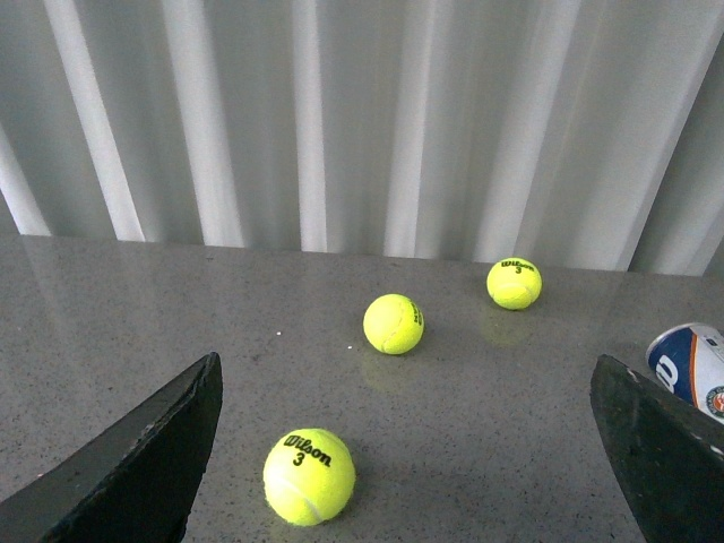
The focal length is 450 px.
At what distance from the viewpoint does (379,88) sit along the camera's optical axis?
1.926ft

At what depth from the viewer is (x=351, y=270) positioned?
673mm

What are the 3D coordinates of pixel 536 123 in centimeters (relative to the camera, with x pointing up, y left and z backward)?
(20.2, -23.0, -58.9)

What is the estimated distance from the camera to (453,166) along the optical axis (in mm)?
634

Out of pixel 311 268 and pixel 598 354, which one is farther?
pixel 311 268

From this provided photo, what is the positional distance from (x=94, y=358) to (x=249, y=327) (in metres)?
0.166

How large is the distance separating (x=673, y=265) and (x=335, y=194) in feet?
1.770

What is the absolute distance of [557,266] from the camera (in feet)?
2.385

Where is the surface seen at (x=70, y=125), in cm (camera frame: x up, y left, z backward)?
(21.5, 40.9, -62.9)

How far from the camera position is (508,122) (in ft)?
1.972

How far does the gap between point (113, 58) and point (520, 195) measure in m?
0.569

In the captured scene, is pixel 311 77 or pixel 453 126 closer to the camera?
pixel 311 77

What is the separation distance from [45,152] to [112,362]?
1.278ft

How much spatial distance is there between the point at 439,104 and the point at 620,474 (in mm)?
556

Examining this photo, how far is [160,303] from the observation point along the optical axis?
1.876 ft

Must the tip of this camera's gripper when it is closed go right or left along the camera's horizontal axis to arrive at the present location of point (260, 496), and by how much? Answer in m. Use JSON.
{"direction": "left", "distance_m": 0.089}

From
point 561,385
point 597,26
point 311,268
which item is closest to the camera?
point 561,385

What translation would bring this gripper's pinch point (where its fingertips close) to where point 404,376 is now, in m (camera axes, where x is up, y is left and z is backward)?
(-0.084, -0.037, -0.382)

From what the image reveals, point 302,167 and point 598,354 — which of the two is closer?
point 598,354

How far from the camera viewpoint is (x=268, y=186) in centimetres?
67.9

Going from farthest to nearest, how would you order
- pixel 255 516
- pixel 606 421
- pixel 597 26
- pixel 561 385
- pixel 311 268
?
1. pixel 311 268
2. pixel 597 26
3. pixel 561 385
4. pixel 255 516
5. pixel 606 421

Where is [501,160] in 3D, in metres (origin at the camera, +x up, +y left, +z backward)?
(0.164, -0.195, -0.627)

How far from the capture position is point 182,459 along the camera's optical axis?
0.266ft

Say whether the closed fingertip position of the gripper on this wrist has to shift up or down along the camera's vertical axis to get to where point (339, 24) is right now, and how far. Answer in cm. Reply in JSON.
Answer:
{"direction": "up", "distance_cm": 32.3}

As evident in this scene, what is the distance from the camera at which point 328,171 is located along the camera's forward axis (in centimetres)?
62.6

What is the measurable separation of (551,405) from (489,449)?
0.320 ft

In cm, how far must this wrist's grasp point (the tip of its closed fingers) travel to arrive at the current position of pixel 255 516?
30.2
